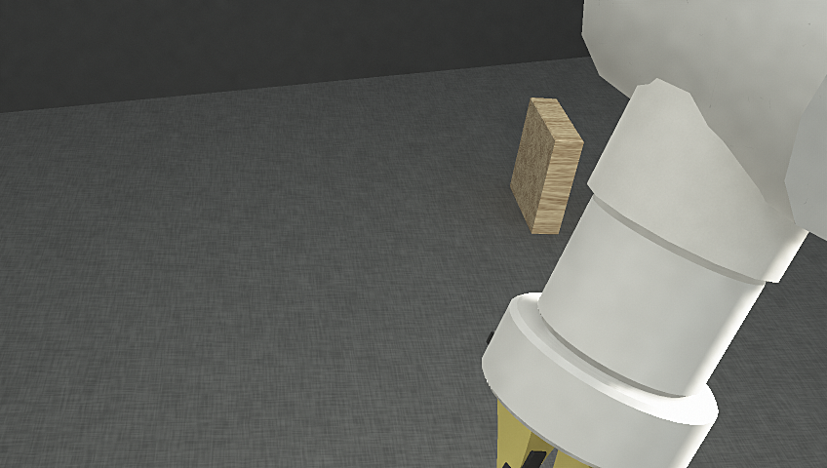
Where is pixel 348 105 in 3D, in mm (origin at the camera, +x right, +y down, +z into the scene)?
(-254, -503, 3403)

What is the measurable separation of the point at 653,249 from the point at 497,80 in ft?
11.85

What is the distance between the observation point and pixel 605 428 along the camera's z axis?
0.885ft

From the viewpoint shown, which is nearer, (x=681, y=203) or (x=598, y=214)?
(x=681, y=203)

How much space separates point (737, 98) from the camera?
0.778 ft

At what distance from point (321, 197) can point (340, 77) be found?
35.84 inches

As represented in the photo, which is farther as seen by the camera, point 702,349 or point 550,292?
point 550,292

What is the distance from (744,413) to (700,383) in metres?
2.16

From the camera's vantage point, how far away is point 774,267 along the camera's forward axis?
0.27 metres

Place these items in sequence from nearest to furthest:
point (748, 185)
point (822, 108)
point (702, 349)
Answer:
point (822, 108) → point (748, 185) → point (702, 349)

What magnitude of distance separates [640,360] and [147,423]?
185.9 centimetres

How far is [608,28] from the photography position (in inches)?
11.20

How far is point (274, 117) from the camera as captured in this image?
3.24 meters

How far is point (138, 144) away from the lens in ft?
9.68

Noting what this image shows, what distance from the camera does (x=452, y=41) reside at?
3.74 meters

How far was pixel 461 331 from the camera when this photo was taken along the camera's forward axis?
237.5cm

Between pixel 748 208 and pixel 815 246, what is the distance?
3.04 m

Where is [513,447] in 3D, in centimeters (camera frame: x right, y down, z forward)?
(3.8, 8.0, 32.8)

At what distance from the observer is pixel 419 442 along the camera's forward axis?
2.02 metres

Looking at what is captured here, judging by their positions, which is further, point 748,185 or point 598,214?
point 598,214

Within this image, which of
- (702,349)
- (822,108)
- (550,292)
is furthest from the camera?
(550,292)

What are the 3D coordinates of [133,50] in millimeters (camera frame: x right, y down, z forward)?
(-1000, -656, 3095)

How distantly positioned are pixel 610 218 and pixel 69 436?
1.87 metres
